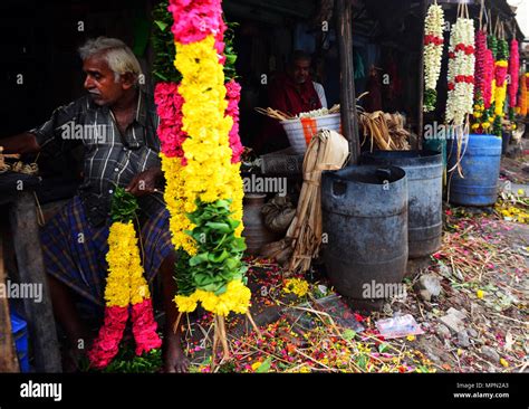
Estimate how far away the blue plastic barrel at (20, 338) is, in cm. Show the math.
Opposite edges: (17, 313), (24, 372)
Physical size ≈ 32.1 cm
Size in pixels = √((24 − 17)² + (372 − 313)²) = 59 px
Focal length ≈ 400 px
Depth = focal length × physical size / size in pixels = 400 × 32.1 / 59 = 217.6 cm
